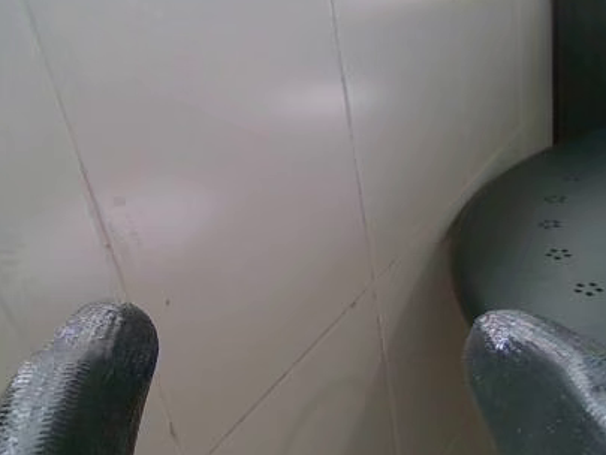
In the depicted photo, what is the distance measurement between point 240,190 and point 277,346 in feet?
0.311

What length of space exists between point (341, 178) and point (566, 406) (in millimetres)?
316

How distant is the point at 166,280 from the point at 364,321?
0.201m

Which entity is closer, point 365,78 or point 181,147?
point 181,147

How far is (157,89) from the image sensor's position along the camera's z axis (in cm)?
24.9

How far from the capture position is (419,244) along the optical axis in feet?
1.628

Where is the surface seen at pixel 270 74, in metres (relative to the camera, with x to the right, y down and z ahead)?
(-0.017, -0.078, 0.314)

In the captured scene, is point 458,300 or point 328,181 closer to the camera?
point 328,181

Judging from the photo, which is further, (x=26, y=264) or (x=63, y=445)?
(x=26, y=264)

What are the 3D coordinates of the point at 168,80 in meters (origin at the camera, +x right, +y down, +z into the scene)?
(-0.056, -0.061, 0.254)

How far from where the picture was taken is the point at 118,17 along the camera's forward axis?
230mm

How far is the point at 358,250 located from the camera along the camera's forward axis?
41.0 centimetres

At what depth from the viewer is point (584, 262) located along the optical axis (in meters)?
0.416

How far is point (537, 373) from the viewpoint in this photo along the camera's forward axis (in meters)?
0.081

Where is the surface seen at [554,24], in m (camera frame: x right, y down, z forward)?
(0.338, -0.272, 0.848)

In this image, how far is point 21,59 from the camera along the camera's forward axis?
0.198m

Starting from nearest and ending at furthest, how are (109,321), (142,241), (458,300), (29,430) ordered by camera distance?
(29,430) < (109,321) < (142,241) < (458,300)

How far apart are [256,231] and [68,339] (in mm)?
233

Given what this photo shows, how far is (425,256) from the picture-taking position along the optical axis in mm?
507

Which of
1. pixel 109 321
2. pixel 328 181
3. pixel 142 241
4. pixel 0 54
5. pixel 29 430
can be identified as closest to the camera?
pixel 29 430

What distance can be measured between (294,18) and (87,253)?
17.6cm

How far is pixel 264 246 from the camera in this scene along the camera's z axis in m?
0.321

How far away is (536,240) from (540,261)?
36 mm
